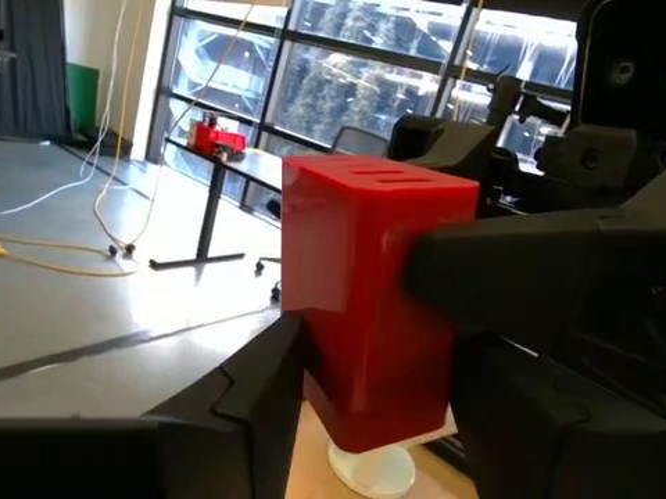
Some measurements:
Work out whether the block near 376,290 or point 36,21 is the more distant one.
point 36,21
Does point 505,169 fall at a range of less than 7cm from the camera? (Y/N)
N
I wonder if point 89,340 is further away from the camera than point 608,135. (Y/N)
Y
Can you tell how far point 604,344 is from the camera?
about 9.5cm
